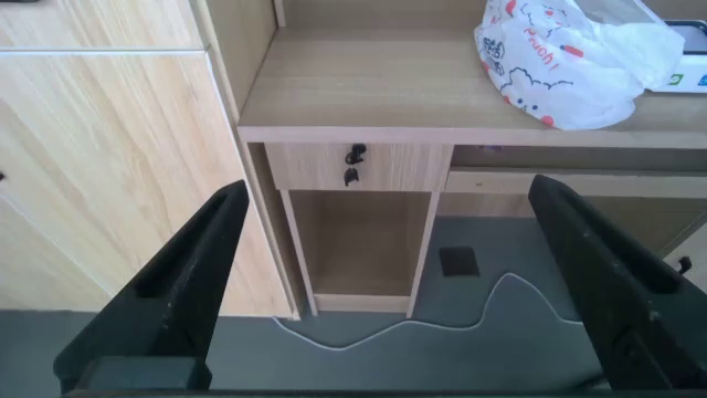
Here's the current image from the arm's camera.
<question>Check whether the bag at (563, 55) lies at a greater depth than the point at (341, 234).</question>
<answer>No</answer>
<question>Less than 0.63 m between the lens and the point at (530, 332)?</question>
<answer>No</answer>
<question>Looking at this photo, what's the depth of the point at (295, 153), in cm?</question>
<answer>57.5</answer>
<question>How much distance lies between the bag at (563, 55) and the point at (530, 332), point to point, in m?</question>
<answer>0.835</answer>
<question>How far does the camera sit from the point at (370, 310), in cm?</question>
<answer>107.6</answer>
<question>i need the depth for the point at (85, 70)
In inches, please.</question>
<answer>18.3</answer>
